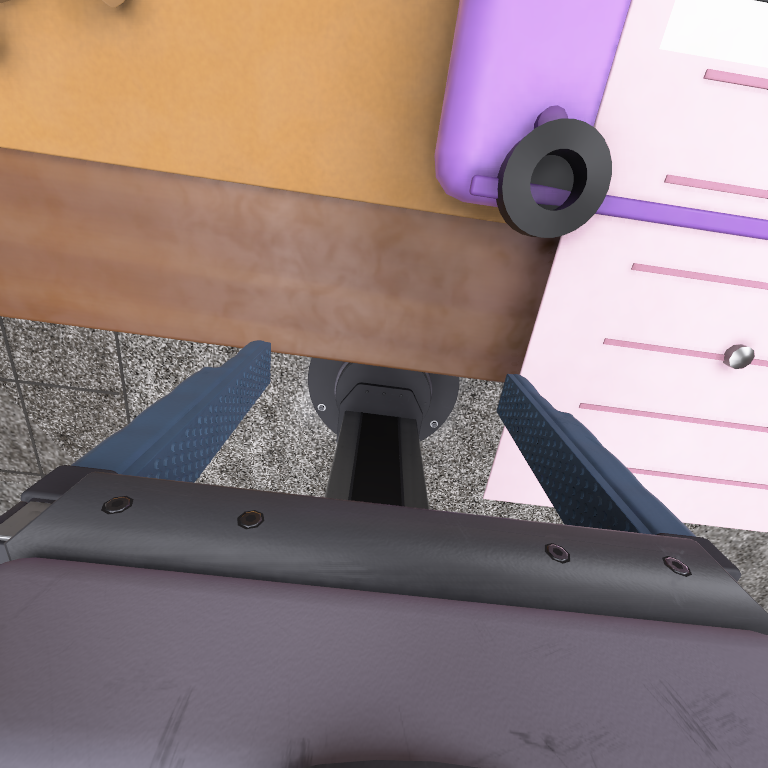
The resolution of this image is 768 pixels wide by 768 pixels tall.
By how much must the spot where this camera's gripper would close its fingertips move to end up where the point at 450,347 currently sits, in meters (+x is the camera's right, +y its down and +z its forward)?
(0.069, -0.036, 0.192)

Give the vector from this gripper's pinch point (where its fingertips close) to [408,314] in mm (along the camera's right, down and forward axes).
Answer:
(23, -69, 178)

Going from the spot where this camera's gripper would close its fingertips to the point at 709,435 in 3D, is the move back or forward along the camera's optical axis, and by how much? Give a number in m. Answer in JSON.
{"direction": "forward", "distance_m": 0.137}

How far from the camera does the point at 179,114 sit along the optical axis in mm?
318

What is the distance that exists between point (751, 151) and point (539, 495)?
1.020 ft

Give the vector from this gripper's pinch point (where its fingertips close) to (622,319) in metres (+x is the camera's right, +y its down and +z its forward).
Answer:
(0.192, -0.049, 0.096)

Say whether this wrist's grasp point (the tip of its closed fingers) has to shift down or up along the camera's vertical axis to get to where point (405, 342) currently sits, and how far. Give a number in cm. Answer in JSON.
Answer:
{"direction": "up", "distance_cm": 4.1}

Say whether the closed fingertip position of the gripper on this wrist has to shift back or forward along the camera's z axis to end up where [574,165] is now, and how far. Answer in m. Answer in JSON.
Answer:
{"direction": "forward", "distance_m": 0.046}

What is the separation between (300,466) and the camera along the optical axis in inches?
53.61

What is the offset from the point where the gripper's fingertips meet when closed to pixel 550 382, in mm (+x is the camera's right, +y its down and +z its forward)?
(143, 2, 118)

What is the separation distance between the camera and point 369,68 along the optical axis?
0.305 metres

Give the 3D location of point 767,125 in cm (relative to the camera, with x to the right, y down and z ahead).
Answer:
(25.8, -17.4, 25.2)

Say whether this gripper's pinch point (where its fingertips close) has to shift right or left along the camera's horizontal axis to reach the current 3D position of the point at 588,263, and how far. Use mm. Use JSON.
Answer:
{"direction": "right", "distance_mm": 155}

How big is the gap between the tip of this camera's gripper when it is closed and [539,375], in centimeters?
17.6

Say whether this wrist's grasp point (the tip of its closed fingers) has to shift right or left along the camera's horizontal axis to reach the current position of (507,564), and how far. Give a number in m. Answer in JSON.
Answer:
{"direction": "right", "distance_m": 0.020}

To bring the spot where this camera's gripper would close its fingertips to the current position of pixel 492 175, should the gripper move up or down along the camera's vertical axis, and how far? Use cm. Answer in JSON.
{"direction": "up", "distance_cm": 14.8}

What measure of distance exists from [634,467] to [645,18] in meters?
0.341

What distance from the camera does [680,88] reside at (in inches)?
9.63

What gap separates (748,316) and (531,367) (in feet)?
0.569

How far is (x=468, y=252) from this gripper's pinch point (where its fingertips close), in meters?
0.214
